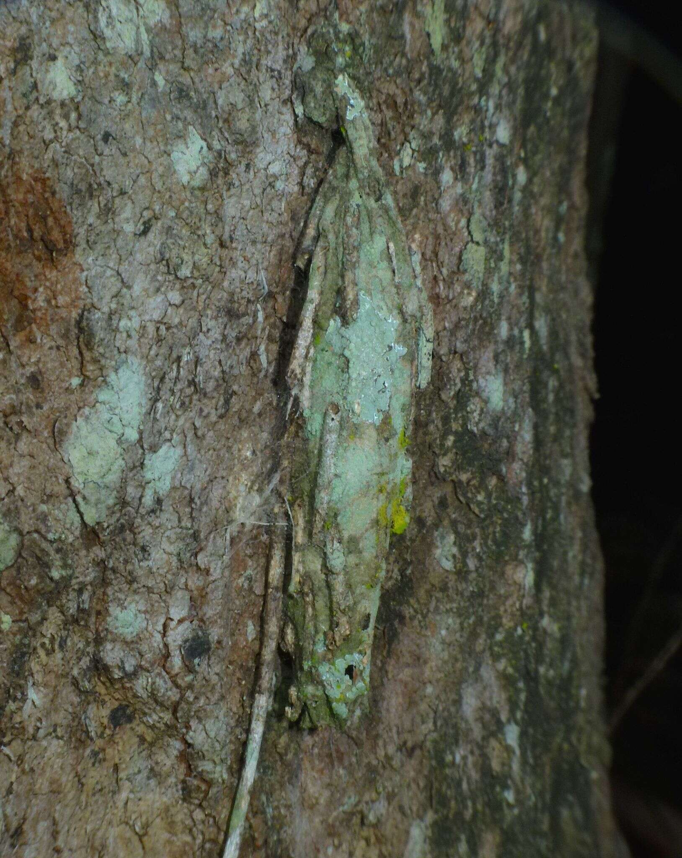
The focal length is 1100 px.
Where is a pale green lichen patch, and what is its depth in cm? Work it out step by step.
Position in the image: (105, 441)
Endpoints: (83, 518), (130, 359)
Size in the image = √((130 − 83)² + (518 − 359)²) = 166 px
Actual size ≈ 1.7 cm
Depth = focal length × actual size ÷ size in the image = 1100 × 1.7 ÷ 166 = 11.3 cm
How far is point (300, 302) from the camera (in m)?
0.117
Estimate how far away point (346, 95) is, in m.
0.115
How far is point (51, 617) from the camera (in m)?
0.113
